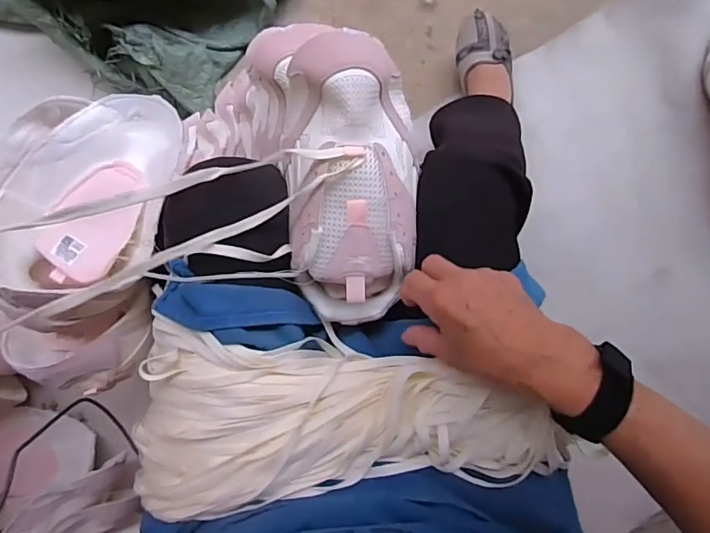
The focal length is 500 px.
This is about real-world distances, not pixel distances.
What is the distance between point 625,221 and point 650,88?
9.00 inches

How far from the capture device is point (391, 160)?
1.339ft

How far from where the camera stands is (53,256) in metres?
0.496

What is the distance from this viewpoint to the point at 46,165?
19.34 inches

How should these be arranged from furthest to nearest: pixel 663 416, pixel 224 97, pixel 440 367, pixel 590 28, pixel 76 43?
pixel 590 28 > pixel 76 43 > pixel 224 97 > pixel 440 367 > pixel 663 416

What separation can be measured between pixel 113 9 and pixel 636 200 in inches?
36.71

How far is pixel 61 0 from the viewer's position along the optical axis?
0.763m

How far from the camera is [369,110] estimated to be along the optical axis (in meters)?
0.396

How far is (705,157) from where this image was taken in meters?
0.847

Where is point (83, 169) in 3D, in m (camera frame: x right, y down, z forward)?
(-0.277, -0.099, 0.508)

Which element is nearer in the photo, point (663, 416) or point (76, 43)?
point (663, 416)

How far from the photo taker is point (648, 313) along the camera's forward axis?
89.5cm

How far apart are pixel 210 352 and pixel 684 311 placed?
854 millimetres

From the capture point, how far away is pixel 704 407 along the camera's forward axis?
870 millimetres

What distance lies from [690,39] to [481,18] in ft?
1.207

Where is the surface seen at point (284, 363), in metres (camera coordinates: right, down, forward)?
(-0.057, 0.080, 0.407)

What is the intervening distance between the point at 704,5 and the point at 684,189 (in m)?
0.307

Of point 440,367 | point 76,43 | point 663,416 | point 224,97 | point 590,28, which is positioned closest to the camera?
point 663,416

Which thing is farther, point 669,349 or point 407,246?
point 669,349

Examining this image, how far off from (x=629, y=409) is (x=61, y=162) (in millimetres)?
536

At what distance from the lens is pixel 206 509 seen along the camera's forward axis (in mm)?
380

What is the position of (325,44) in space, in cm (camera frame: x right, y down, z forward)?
(-2.2, -16.6, 37.3)
